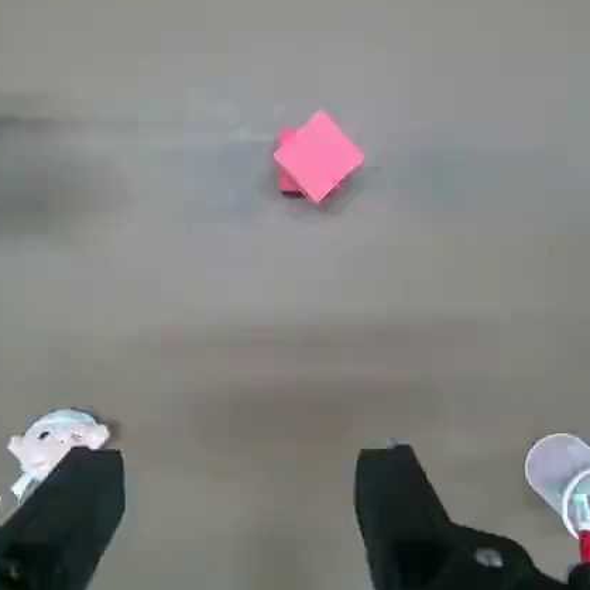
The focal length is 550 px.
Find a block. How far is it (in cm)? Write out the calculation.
Location: (319, 155)
Opposite edges: (293, 180), (343, 134)
Size in pixels = sqrt((343 - 293)**2 + (180 - 134)**2) = 68 px
Real size ~ 6.0 cm
Depth = focal length * real size / size in pixels = 550 * 6.0 / 68 = 48.5 cm
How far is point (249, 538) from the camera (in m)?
0.658
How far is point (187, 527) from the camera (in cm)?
65.6
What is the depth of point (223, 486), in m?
0.650
